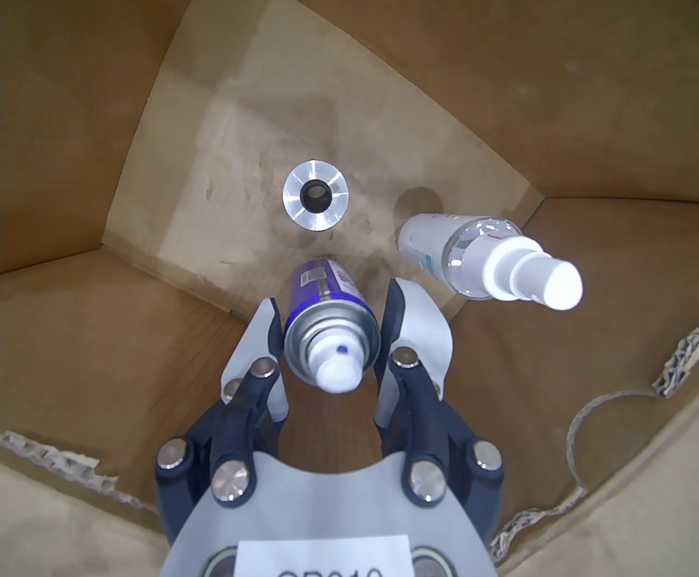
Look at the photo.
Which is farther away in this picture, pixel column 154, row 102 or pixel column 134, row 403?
pixel column 154, row 102
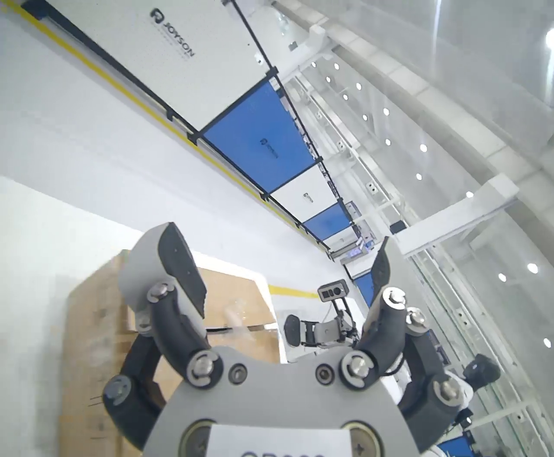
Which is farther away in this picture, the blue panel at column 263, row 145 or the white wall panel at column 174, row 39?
the blue panel
